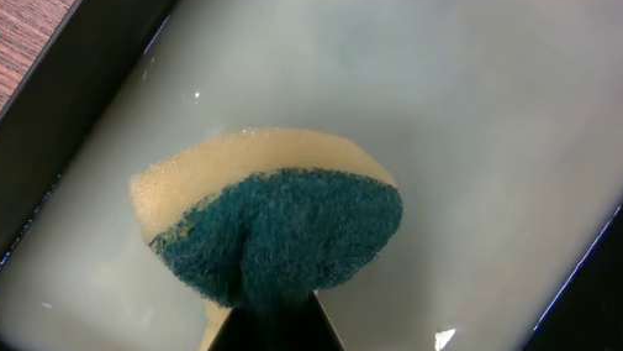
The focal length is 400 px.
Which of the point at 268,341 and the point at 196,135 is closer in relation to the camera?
the point at 268,341

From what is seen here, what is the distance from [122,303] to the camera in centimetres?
12.4

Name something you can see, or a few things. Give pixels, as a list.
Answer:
- green-and-yellow sponge (279, 224)

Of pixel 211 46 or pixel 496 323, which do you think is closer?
pixel 211 46

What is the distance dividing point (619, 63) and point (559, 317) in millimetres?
95

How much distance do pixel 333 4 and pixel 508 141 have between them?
79 mm

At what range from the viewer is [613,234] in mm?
157

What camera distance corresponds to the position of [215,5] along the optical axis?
0.119 m

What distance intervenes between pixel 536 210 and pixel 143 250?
0.139 metres

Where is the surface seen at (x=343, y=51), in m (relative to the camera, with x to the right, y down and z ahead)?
(0.010, -0.040, 0.130)

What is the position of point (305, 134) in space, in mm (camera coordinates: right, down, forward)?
(-2, -13, 126)

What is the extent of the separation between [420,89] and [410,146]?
0.019 metres

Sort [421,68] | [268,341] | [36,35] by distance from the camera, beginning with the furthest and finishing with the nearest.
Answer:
1. [421,68]
2. [36,35]
3. [268,341]

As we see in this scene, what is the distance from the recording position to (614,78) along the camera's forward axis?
0.154 m

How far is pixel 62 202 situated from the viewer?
11.5 cm

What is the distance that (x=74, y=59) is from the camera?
0.085 m

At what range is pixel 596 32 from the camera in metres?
0.150

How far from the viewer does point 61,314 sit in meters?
0.120
